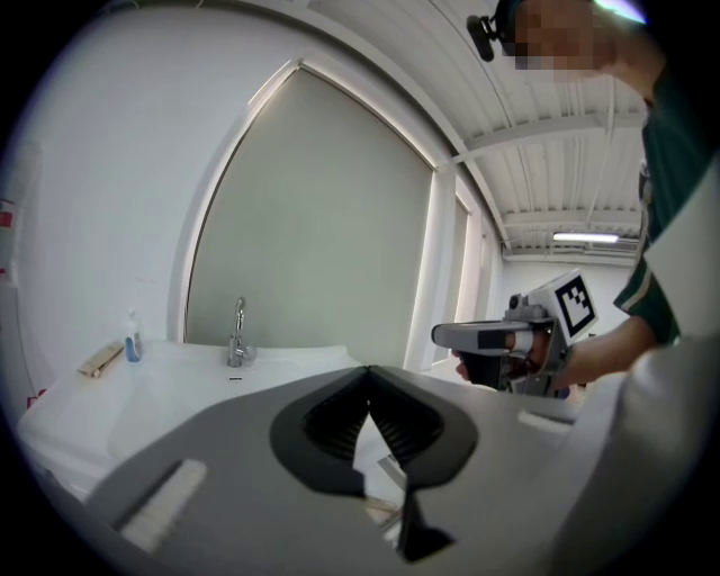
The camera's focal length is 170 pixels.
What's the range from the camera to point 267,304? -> around 70.3cm
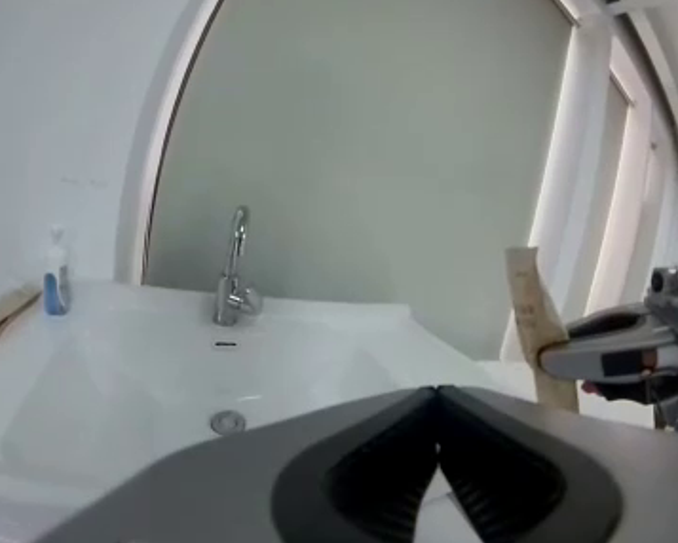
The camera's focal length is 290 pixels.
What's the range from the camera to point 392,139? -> around 83.3cm
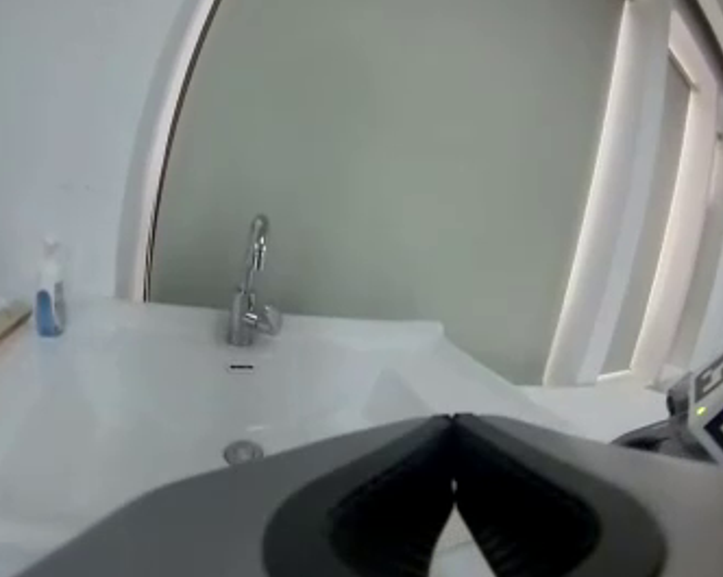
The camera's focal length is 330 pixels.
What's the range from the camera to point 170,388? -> around 54.8cm
